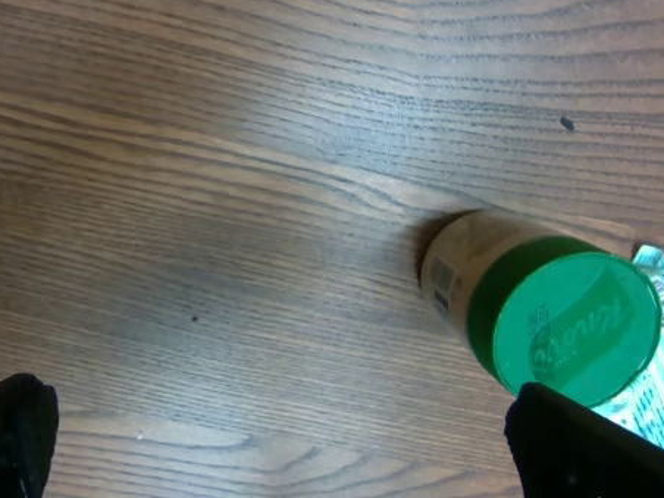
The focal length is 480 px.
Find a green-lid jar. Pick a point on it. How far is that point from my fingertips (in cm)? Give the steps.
Where the fingertips would meet: pixel (273, 403), depth ~ 9.5 cm
Green-lid jar: pixel (548, 304), depth ~ 17.5 cm
Forward = object depth - fingertip depth = 17.5 - 9.5 = 8.0 cm
Right of the fingertips ~ 10.1 cm
Down from the fingertips ~ -0.8 cm
Straight-line distance = sqrt(forward**2 + right**2 + down**2) = sqrt(8.0**2 + 10.1**2 + (-0.8)**2) = 12.9 cm
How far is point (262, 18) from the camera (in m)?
0.23
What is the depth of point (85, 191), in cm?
24.1
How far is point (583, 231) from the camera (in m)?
0.26
